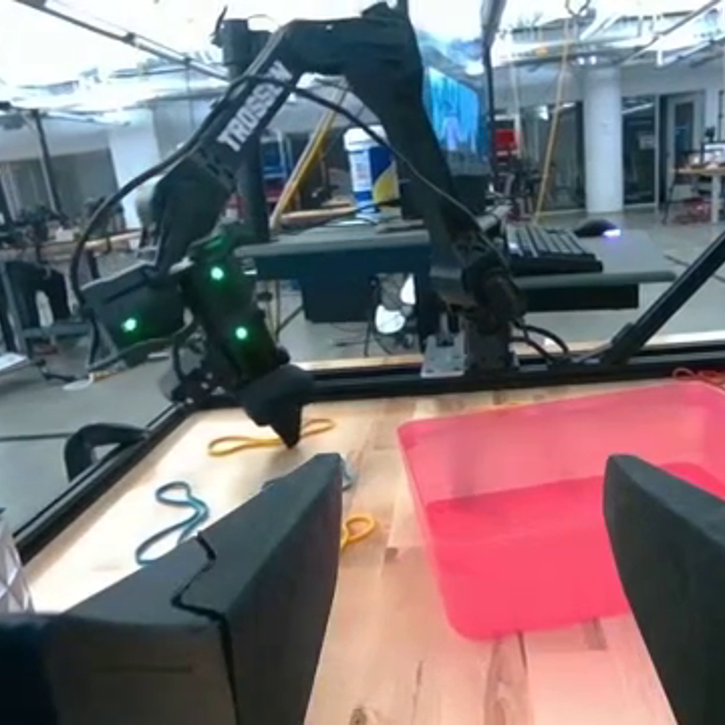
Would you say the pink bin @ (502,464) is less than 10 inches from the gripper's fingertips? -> nope
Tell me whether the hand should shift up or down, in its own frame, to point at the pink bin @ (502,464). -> down
